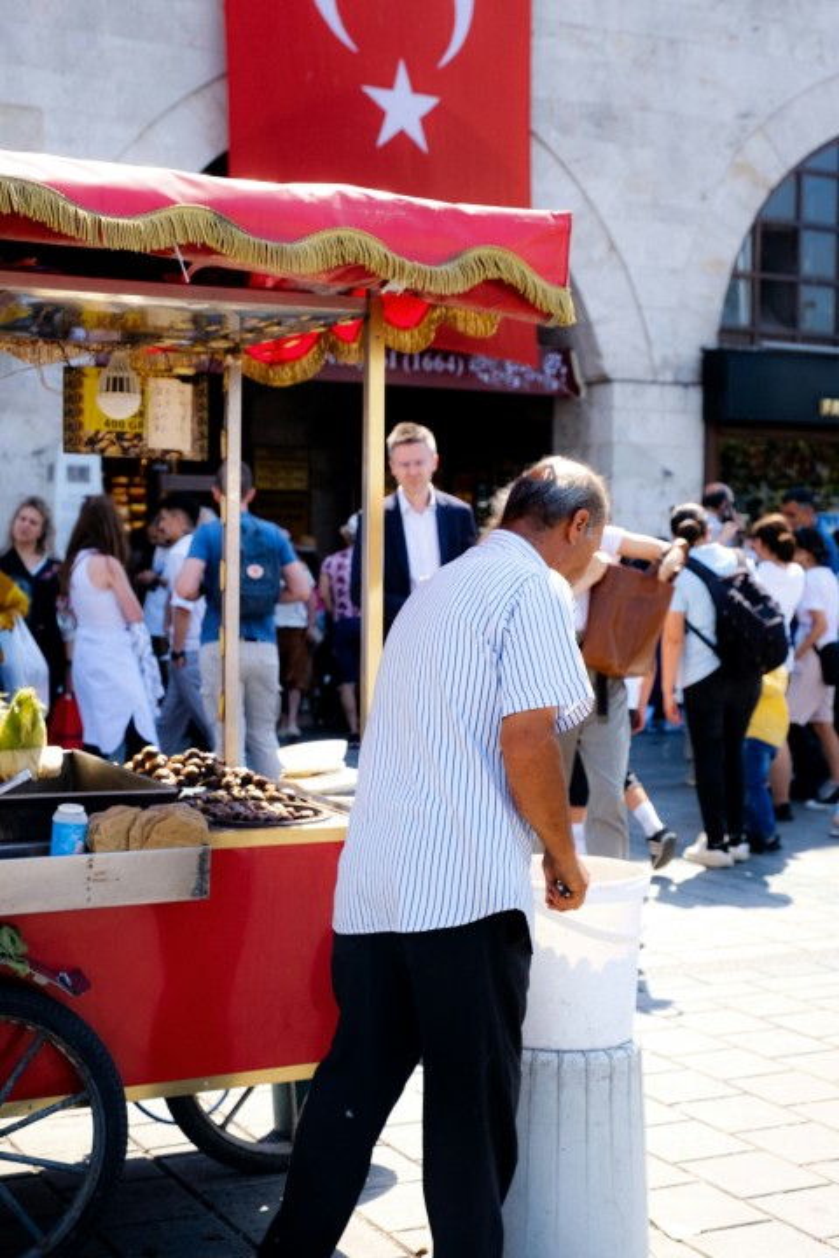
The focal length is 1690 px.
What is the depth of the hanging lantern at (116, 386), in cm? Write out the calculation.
Opposite edges: (119, 351), (119, 421)
Real size ≈ 23.2 cm
Size in the image = 421 - 351 = 70 px
Depth = focal length × real size / size in the image = 1690 × 23.2 / 70 = 560.1 cm
